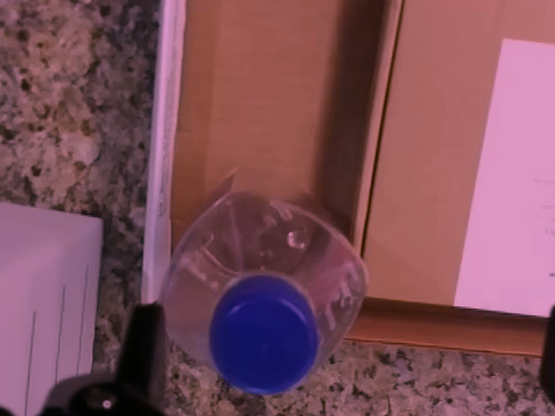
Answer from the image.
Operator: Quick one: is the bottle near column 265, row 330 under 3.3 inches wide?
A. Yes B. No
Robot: A.
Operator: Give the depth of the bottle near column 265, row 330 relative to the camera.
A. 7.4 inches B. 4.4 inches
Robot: A.
